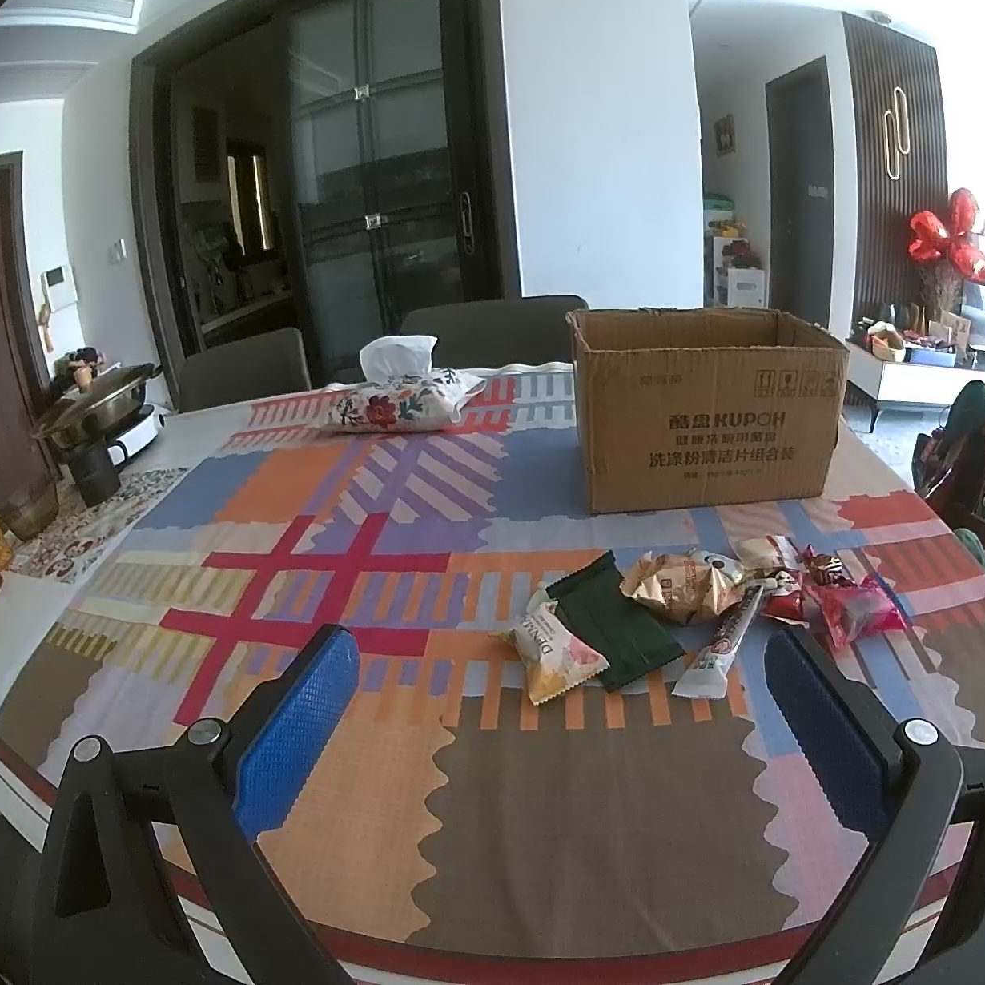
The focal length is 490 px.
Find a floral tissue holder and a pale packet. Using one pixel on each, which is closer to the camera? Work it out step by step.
Floral tissue holder: pixel (400, 405), depth ~ 60.1 cm
Pale packet: pixel (552, 653), depth ~ 27.9 cm
Depths: 27.9 < 60.1
Closer to the camera: pale packet
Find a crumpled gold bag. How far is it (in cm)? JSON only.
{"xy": [681, 585], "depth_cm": 30.3}
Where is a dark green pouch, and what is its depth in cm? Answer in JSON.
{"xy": [613, 625], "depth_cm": 30.1}
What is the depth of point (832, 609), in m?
0.285
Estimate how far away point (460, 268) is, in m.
1.539
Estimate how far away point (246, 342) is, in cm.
92.3
